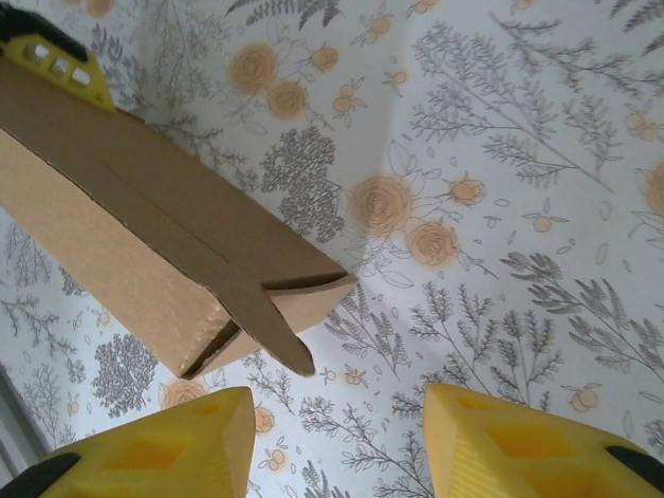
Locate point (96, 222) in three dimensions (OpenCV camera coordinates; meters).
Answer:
(-0.080, -0.009, 0.140)

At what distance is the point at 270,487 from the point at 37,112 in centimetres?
24.9

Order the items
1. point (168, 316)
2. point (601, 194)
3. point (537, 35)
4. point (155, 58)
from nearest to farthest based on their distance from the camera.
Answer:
point (168, 316) < point (601, 194) < point (537, 35) < point (155, 58)

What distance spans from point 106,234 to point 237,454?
0.094 meters

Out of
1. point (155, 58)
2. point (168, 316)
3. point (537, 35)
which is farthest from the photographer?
point (155, 58)

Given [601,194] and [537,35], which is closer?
[601,194]

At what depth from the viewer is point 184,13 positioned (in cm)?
33.6

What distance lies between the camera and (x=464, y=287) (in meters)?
0.249

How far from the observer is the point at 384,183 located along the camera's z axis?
0.271m

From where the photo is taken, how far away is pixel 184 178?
0.234 m

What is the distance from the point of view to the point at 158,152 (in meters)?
0.252

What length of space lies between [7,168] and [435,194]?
0.707 ft

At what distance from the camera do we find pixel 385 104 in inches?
10.92

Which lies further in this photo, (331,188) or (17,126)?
(331,188)

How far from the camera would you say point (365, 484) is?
0.821ft

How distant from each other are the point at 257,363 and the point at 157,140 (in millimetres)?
171

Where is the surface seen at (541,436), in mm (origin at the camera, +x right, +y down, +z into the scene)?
(36, 32, 70)

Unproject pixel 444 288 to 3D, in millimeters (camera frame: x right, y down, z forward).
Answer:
(69, 24, 252)

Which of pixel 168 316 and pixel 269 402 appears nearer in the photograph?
pixel 168 316

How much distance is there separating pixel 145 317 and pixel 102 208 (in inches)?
1.54

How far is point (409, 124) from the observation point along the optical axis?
271 millimetres

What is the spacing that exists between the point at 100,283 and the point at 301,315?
0.310 feet

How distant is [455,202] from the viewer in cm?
25.7
